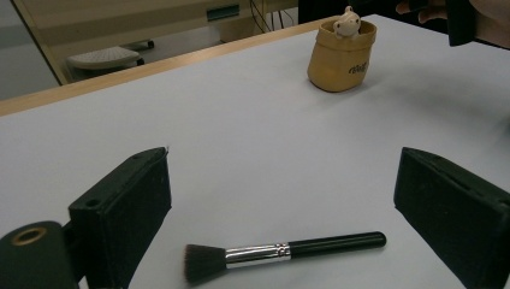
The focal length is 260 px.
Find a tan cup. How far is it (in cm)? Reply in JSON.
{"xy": [341, 55], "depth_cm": 33.1}
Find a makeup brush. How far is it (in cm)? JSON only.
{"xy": [207, 260], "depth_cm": 17.9}
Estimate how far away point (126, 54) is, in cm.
173.4
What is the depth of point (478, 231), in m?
0.064
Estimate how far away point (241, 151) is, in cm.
27.9
